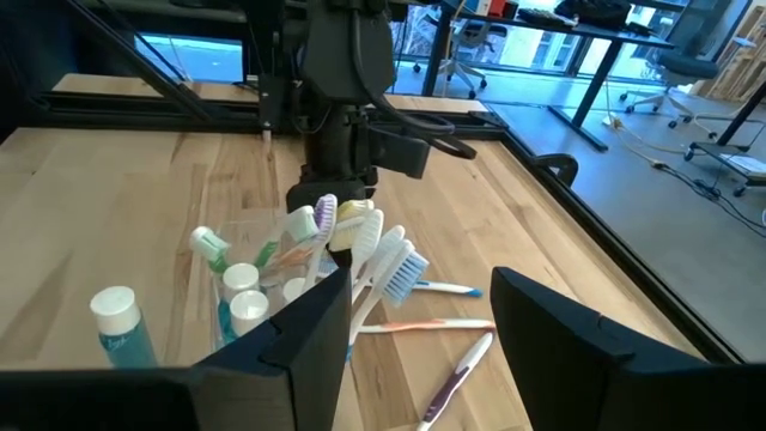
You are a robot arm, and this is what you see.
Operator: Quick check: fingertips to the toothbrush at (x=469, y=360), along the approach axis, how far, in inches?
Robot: ~7.0 in
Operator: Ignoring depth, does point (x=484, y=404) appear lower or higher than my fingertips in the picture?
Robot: Lower
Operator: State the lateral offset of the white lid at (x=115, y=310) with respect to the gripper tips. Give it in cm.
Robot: Left: 17.1 cm
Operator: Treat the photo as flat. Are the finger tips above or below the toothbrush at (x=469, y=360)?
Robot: Above
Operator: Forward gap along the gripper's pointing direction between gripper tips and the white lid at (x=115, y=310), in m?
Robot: ~0.093 m
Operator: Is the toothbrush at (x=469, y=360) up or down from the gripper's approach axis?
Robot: Down
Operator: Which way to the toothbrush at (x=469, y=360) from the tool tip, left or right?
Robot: Right
